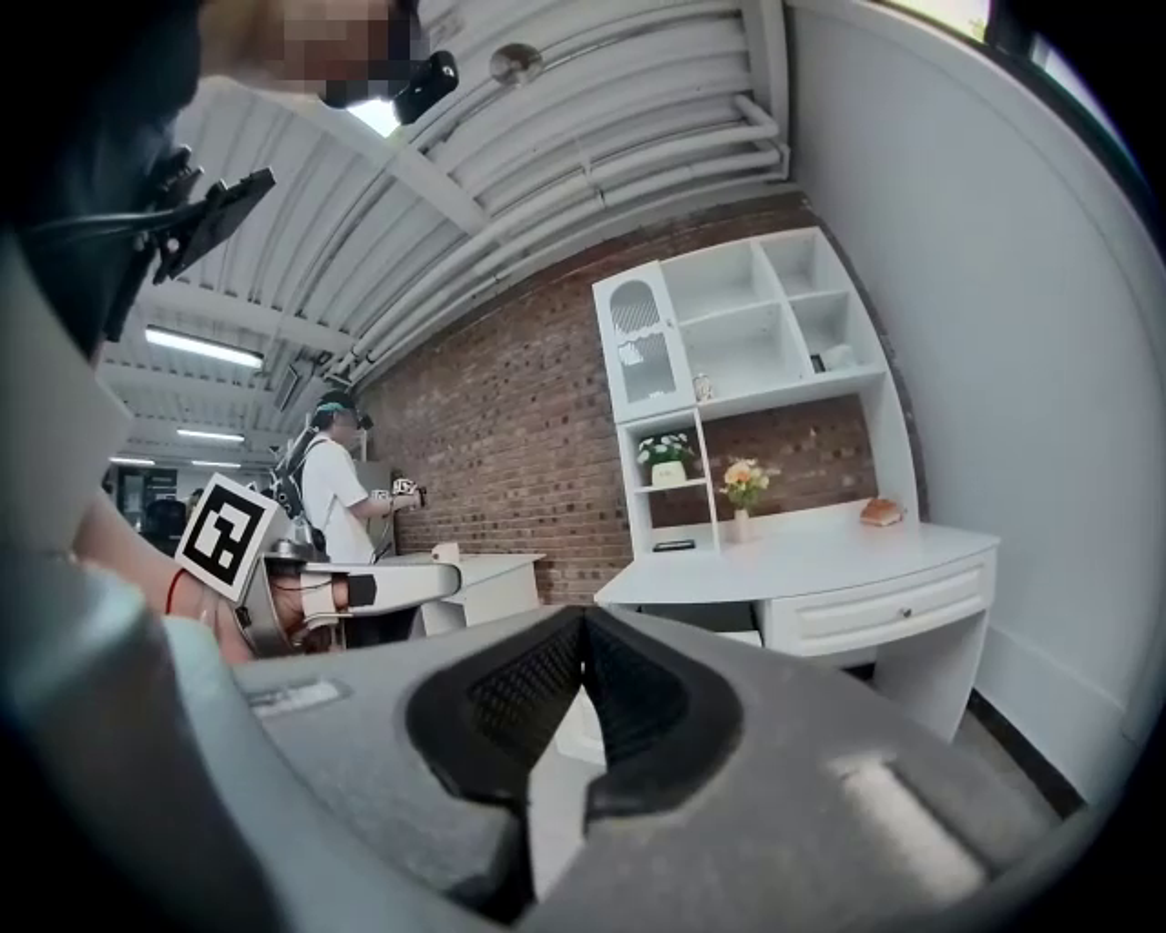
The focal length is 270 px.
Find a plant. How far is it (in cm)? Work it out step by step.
Pixel: (669, 449)
Endpoints: (639, 453), (687, 446)
Span in the image = sqrt((687 - 639)^2 + (453 - 446)^2) = 49 px
True span ≈ 18.0 cm
Depth = focal length * true span / span in the image = 270 * 18.0 / 49 = 99.2 cm
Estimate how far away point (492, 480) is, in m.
1.645
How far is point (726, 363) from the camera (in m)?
1.074
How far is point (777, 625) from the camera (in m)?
0.452
